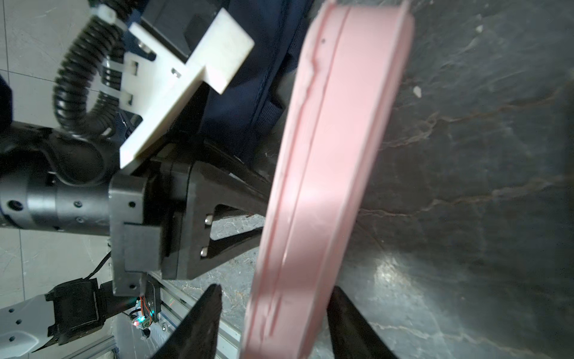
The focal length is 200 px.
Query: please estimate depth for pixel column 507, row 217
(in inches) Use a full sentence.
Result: The depth of pixel column 507, row 217 is 3.7 in.
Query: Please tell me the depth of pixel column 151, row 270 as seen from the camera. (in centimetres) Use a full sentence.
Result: From where the picture was taken, pixel column 151, row 270 is about 10.4 cm away.
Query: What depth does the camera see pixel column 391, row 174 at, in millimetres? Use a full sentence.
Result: Looking through the camera, pixel column 391, row 174 is about 124 mm away.
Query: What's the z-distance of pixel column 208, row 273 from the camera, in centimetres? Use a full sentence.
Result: The distance from the camera to pixel column 208, row 273 is 26.4 cm.
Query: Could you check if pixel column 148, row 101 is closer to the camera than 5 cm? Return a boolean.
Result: False
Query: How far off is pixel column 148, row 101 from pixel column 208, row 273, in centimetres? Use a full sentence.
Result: The distance separating pixel column 208, row 273 and pixel column 148, row 101 is roughly 21.8 cm.
